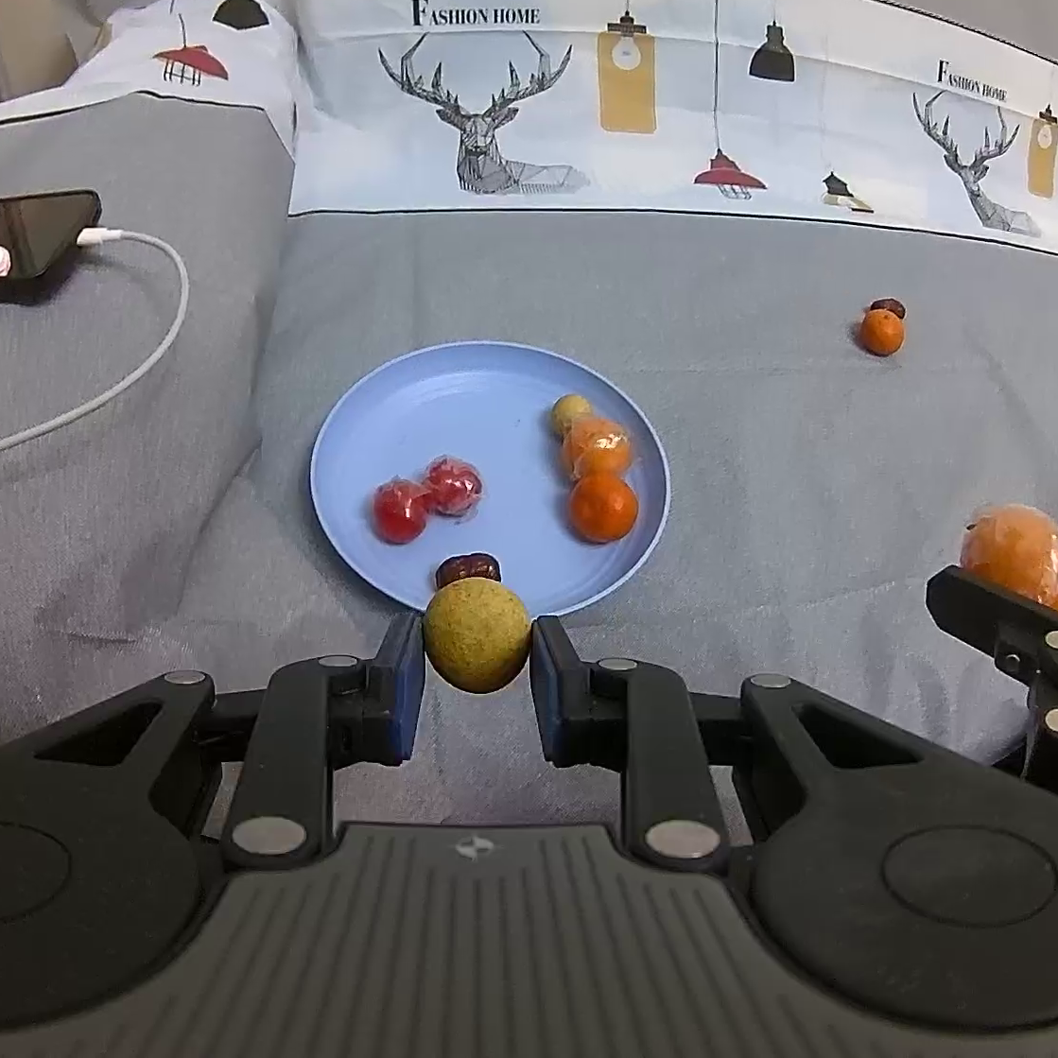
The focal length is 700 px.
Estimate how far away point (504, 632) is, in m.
0.14
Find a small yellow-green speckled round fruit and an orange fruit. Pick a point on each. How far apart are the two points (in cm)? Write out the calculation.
Small yellow-green speckled round fruit: pixel (477, 624), depth ≈ 13.8 cm
Orange fruit: pixel (603, 505), depth ≈ 37.1 cm
Gap in the image plane ≈ 6.6 cm
Depth gap = 37.1 - 13.8 = 23.3 cm
Distance = √(gap in the image plane² + depth gap²) = √(6.6² + 23.3²) = 24.2 cm
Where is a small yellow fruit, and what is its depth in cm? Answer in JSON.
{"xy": [572, 407], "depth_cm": 42.2}
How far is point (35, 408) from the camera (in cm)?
24.8
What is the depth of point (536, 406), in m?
0.44
